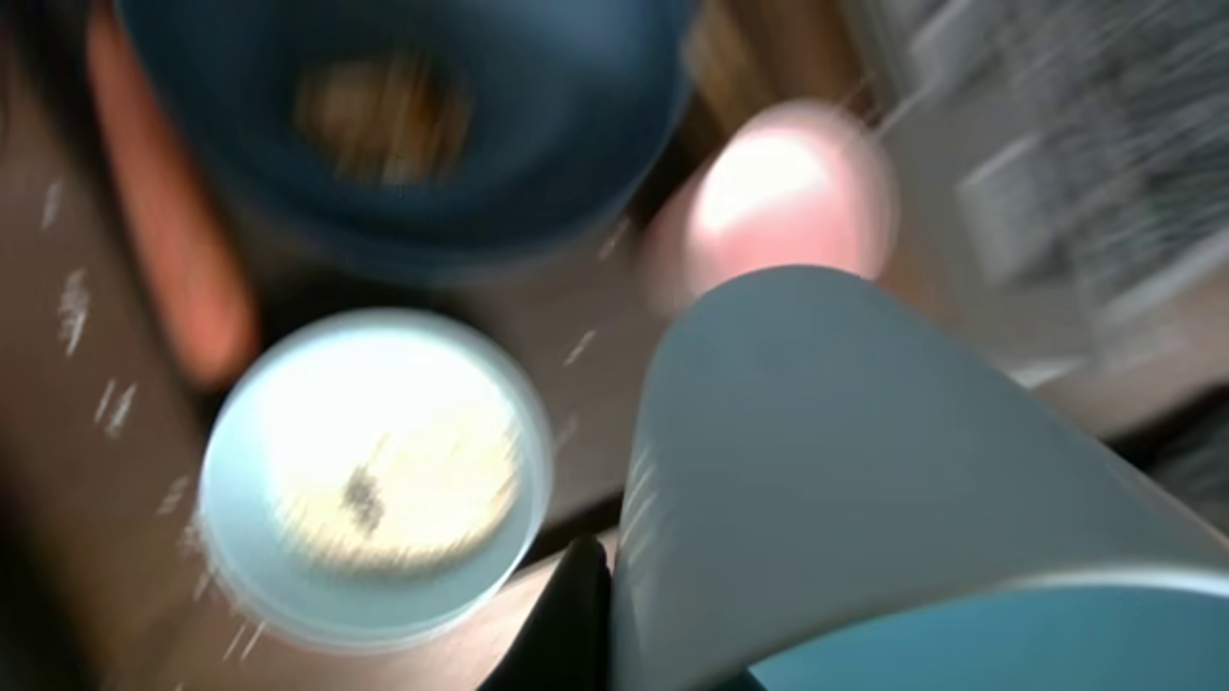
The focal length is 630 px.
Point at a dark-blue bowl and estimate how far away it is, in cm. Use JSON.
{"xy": [565, 66], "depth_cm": 28.4}
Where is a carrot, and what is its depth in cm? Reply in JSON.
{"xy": [198, 286], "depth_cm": 22.5}
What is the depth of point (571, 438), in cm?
29.7
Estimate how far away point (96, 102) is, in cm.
22.9
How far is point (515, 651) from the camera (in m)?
0.061
